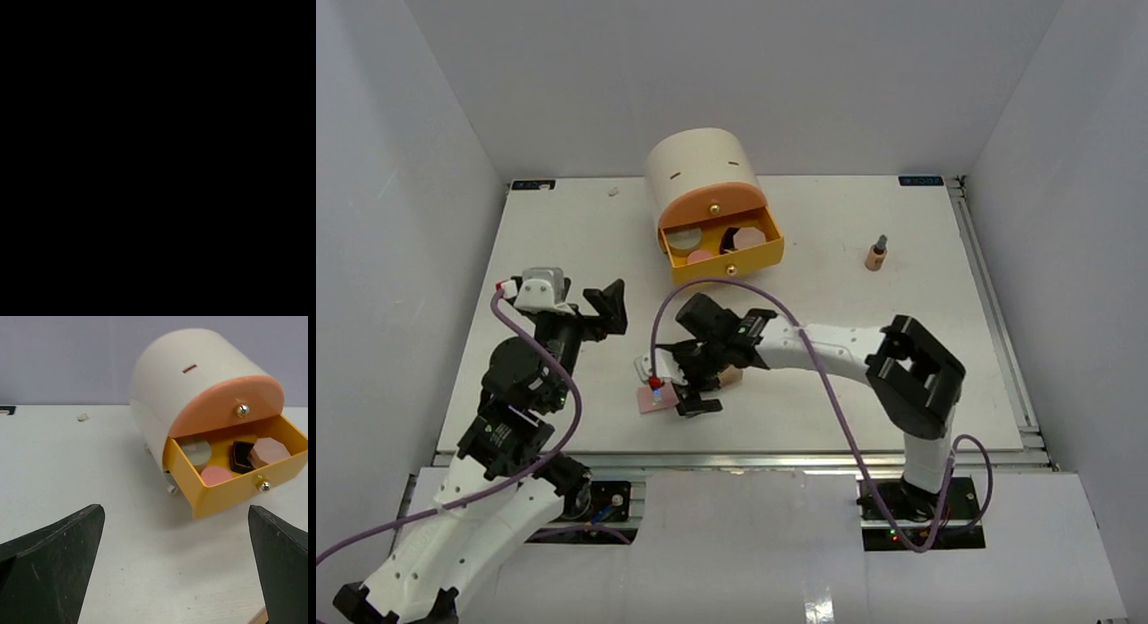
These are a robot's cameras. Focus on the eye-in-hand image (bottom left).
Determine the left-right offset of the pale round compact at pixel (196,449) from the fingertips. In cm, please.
I'd say 2.4 centimeters to the right.
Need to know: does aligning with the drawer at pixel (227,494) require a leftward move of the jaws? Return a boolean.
False
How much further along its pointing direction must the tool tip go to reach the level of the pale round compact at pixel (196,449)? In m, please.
Approximately 0.241 meters.
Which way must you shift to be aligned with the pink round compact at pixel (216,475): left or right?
Looks like right.
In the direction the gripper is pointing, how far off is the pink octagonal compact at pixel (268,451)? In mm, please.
234 millimeters in the pointing direction.
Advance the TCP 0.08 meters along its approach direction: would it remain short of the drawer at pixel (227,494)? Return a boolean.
True
